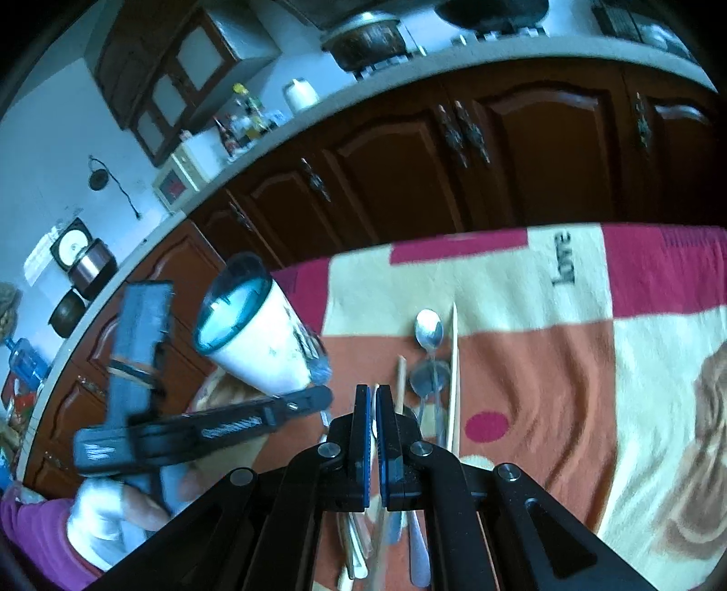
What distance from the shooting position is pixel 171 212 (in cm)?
132.5

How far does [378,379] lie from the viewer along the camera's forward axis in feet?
0.921

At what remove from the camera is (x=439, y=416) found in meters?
0.223

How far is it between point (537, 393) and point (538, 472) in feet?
0.213

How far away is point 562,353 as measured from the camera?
0.196m

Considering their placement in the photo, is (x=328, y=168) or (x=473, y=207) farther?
(x=328, y=168)

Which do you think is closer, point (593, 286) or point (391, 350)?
point (593, 286)

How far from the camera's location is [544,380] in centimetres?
19.5

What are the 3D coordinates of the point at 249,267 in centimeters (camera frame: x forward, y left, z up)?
(30.3, 13.6, 6.4)

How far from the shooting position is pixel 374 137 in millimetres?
550

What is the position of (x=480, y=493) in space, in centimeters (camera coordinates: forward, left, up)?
(6.6, -3.3, -4.9)

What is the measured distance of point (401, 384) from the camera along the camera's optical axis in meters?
0.259

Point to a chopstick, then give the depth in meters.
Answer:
[455, 373], 0.238 meters

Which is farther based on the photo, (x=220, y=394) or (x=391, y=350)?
(x=220, y=394)

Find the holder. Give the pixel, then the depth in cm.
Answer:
[255, 346], 25.6 cm

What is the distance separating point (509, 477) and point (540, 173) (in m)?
0.625

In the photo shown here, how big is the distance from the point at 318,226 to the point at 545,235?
737mm

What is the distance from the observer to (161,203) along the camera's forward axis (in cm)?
130.3

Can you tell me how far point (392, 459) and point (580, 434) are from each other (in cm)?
17.5
